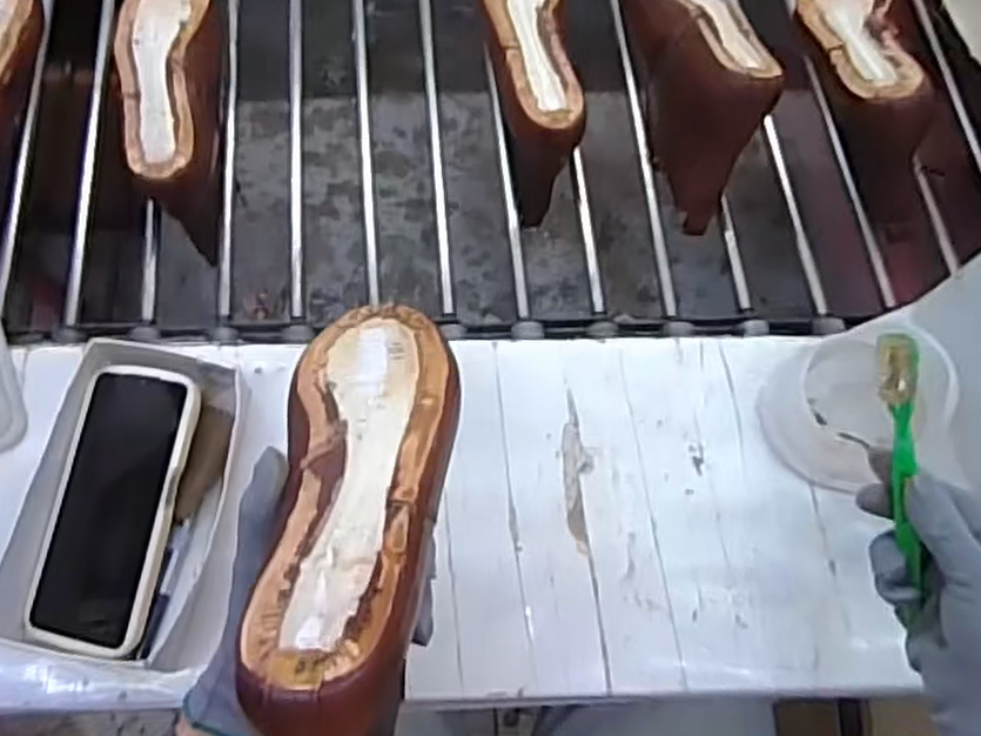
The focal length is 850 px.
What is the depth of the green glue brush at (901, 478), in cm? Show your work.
Edges: (906, 335), (916, 598)
True size across the view ~ 13.8 cm
Apparent size = sqrt((916 - 906)**2 + (598 - 335)**2) = 263 px
Distance from the camera = focal length * true size / apparent size = 850 * 13.8 / 263 = 44.6 cm
